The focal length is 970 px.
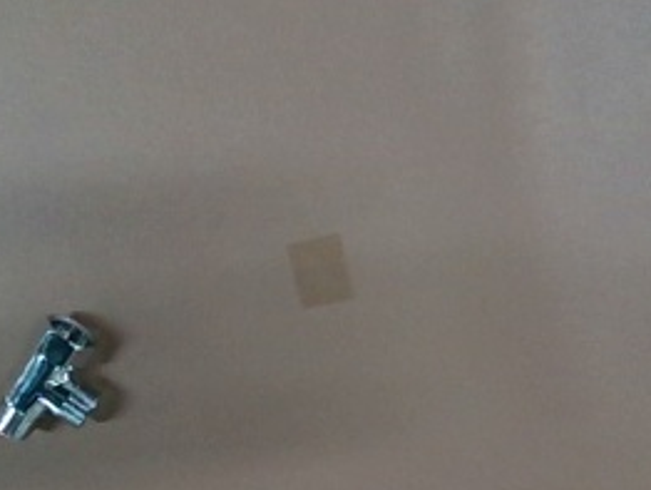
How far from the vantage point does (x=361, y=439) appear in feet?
1.43

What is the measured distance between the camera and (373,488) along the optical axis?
437mm

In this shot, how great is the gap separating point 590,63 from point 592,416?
0.507 ft

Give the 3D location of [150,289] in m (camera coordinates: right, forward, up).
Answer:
(-0.078, 0.435, -0.020)

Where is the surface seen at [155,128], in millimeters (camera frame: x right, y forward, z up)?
(-73, 425, 50)

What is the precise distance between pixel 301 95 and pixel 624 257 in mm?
156

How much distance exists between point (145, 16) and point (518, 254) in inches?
7.46

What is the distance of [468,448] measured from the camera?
0.43 metres

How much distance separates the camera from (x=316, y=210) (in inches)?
16.67

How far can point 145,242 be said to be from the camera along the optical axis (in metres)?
0.43

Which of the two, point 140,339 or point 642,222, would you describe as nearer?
point 642,222

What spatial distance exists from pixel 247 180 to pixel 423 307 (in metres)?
0.10

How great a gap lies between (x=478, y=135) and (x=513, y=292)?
7.0 centimetres

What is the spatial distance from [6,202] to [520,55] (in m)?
0.23

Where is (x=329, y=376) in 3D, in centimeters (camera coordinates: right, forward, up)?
(0.2, 43.3, -6.0)

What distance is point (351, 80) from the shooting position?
415 mm

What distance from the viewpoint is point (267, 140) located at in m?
0.42

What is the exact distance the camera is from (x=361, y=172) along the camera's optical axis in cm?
42.0

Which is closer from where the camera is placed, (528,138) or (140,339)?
(528,138)

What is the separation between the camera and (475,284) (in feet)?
1.38
